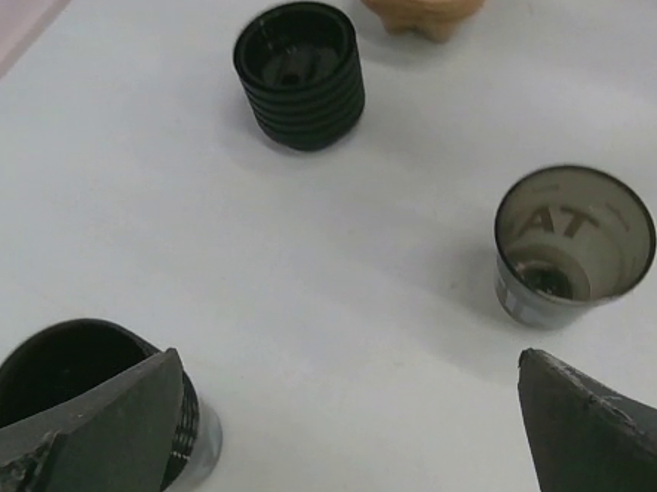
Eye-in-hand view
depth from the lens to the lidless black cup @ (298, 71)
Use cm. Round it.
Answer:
42 centimeters.
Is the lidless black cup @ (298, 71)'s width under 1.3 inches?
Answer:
No.
